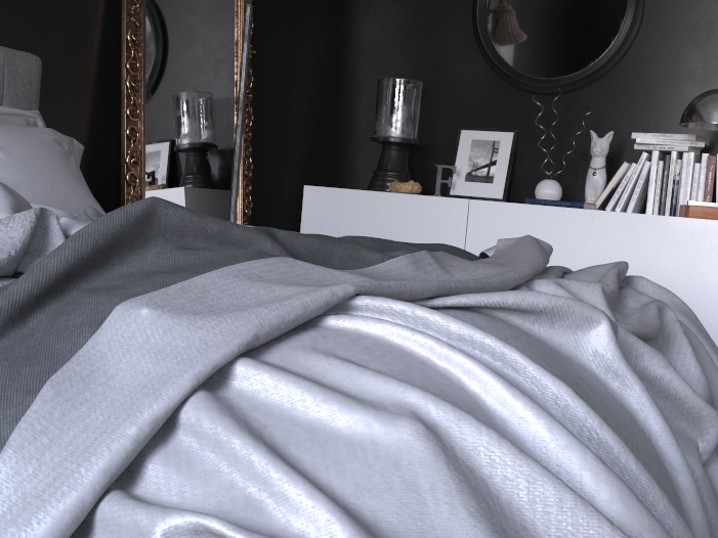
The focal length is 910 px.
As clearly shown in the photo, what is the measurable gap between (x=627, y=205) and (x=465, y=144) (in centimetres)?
101

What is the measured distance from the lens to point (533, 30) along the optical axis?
4794mm

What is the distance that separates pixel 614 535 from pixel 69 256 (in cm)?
84

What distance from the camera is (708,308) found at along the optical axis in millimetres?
3842

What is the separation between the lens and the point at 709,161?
4.10 meters

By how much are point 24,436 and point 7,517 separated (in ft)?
0.32

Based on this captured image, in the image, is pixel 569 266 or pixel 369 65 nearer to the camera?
pixel 569 266

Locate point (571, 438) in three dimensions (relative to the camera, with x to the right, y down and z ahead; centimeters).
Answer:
(27, 21, 114)

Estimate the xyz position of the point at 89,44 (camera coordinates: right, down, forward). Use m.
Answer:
(-1.19, -1.00, 4.04)

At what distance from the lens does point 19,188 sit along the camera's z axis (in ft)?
9.17

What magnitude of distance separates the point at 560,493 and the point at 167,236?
0.77 meters

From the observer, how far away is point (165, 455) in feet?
3.37

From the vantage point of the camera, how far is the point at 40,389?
3.77ft

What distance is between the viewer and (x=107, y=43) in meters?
4.13

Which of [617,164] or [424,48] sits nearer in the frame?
[617,164]

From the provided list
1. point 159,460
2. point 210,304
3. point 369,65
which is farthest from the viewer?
point 369,65

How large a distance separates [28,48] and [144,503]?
127 inches

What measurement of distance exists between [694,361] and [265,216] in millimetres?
3684

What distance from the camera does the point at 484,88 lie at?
4.96 m

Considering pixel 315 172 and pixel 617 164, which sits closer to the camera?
pixel 617 164

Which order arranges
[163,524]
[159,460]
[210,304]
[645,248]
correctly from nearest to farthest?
[163,524] → [159,460] → [210,304] → [645,248]

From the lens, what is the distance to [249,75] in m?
4.94

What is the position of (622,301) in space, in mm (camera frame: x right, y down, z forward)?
(658, 81, 2253)
